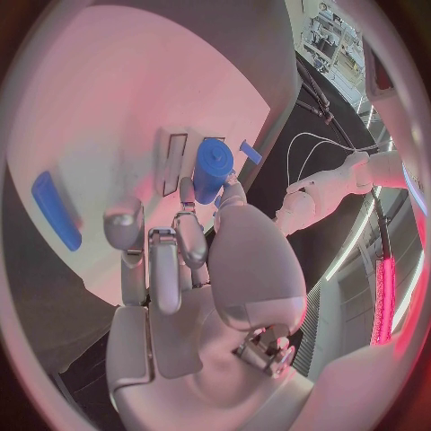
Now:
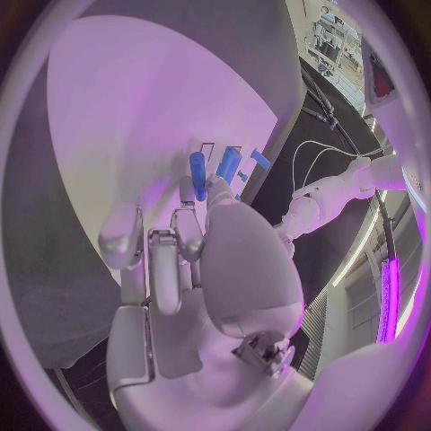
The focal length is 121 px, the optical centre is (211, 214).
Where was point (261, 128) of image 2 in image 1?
[251, 119]
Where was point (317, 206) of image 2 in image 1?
[312, 202]
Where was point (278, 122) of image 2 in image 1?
[271, 114]
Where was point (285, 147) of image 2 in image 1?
[278, 141]
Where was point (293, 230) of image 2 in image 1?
[287, 226]
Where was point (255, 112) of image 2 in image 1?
[243, 100]
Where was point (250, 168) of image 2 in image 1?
[240, 162]
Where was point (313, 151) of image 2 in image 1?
[309, 143]
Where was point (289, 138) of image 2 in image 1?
[283, 132]
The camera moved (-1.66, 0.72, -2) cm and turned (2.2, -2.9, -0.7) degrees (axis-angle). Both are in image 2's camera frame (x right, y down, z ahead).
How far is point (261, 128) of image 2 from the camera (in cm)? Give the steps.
Match in image 1: (251, 119)
Lens distortion: too large to triangulate
Depth ≈ 21.4 cm
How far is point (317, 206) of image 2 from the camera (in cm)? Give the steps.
Match in image 1: (312, 202)
Lens distortion: too large to triangulate
Depth ≈ 26.0 cm
